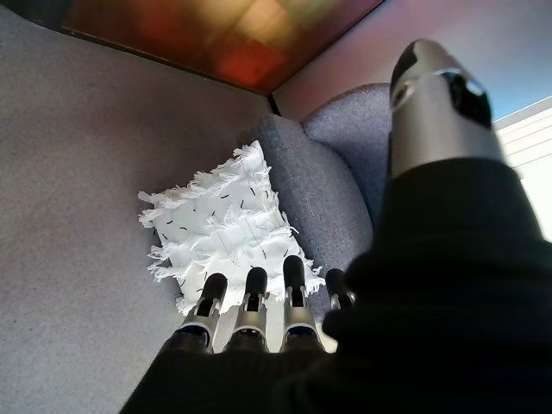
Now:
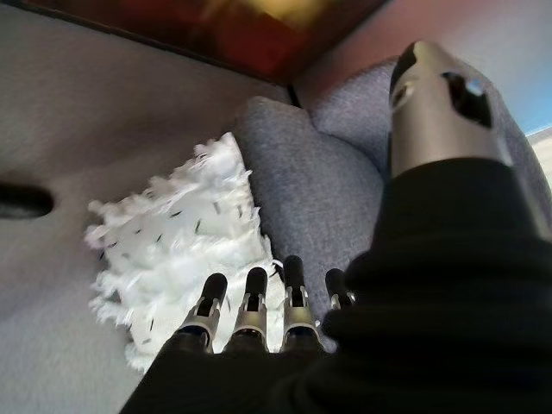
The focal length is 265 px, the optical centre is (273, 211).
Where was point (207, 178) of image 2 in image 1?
[245, 172]
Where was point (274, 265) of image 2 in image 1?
[291, 230]
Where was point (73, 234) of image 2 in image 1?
[130, 217]
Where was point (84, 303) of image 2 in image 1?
[145, 267]
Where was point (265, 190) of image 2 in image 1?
[279, 180]
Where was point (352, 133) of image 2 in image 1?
[331, 139]
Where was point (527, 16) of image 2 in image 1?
[452, 52]
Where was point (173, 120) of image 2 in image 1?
[186, 127]
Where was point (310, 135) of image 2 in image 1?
[305, 141]
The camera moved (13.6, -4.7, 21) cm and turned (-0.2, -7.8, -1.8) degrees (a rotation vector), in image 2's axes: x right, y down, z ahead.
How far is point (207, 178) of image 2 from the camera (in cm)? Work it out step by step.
In image 1: (245, 172)
Lens distortion: small
With the camera's turn undone = (245, 172) rotated by (0.2, 7.8, 1.8) degrees = (282, 171)
Disparity in x = 282 − 207 = 75 px
Pixels from centre = 282 − 273 = 9 px
Depth = (focal length × move right − pixels from centre × move ahead) / disparity = (265 × 13.6 − 9 × 21) / 75 = (3604 − 189) / 75 = 3415 / 75 = 45.5 cm
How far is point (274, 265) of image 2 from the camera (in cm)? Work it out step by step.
In image 1: (291, 230)
Lens distortion: small
With the camera's turn undone = (291, 230) rotated by (0.2, 7.8, 1.8) degrees = (327, 231)
Disparity in x = 327 − 274 = 53 px
Pixels from centre = 327 − 273 = 54 px
Depth = (focal length × move right − pixels from centre × move ahead) / disparity = (265 × 13.6 − 54 × 21) / 53 = (3604 − 1134) / 53 = 2470 / 53 = 46.6 cm
